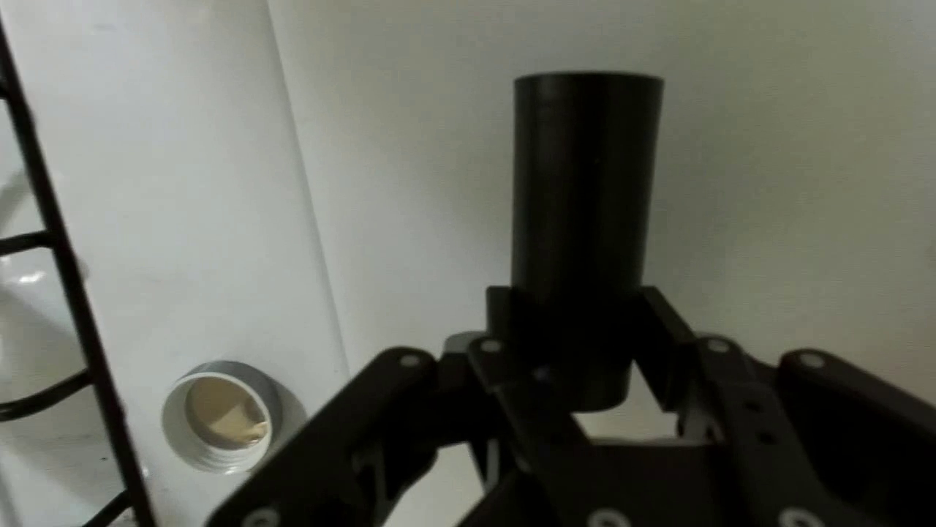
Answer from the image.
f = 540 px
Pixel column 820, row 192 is 0.0 centimeters above the work surface.
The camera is 20.6 centimeters above the work surface.
